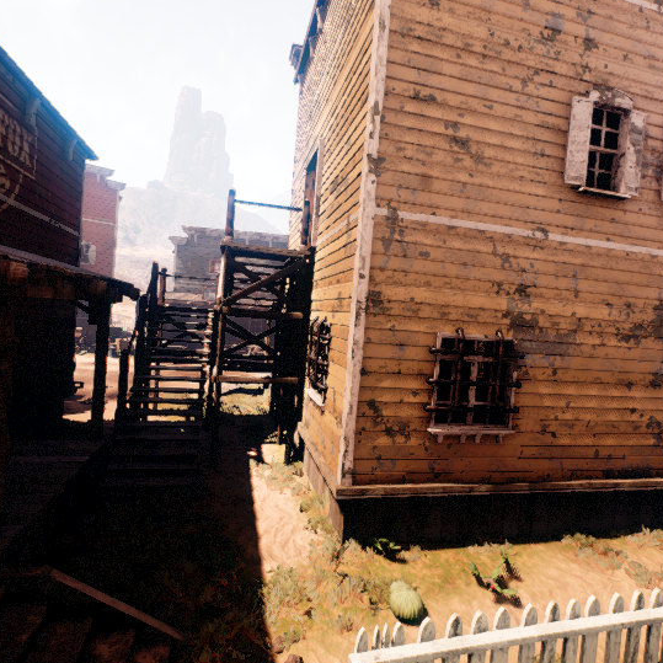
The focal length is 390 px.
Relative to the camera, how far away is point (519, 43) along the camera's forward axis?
19.8ft

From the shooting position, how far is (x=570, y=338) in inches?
260

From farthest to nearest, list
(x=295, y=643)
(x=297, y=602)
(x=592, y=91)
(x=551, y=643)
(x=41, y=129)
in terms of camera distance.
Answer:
1. (x=41, y=129)
2. (x=592, y=91)
3. (x=297, y=602)
4. (x=295, y=643)
5. (x=551, y=643)

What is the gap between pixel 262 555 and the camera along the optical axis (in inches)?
220

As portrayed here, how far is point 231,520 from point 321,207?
6266 millimetres

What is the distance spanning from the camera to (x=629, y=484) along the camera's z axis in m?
6.95

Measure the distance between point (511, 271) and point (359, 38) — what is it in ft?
14.9

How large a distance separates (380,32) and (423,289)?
3.65 m

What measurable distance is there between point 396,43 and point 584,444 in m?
6.98

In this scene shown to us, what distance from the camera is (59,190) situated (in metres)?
8.68

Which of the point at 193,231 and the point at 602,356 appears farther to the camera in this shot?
the point at 193,231

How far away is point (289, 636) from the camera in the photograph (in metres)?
4.18

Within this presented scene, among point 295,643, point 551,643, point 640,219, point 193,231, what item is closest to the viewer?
point 551,643

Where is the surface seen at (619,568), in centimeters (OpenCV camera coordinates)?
(418, 345, 587)

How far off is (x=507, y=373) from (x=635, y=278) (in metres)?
2.89

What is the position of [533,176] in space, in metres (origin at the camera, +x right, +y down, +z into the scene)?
(3.17, -2.44, 6.25)

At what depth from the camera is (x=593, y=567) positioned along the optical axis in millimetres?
6036

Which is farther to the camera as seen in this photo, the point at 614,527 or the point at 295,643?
the point at 614,527

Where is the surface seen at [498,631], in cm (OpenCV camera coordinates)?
(143, 258, 345)

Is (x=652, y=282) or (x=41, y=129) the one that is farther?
(x=41, y=129)

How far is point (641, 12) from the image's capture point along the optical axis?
6.57m

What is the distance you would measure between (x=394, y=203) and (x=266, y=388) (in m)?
11.7

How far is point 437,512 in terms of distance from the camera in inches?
248
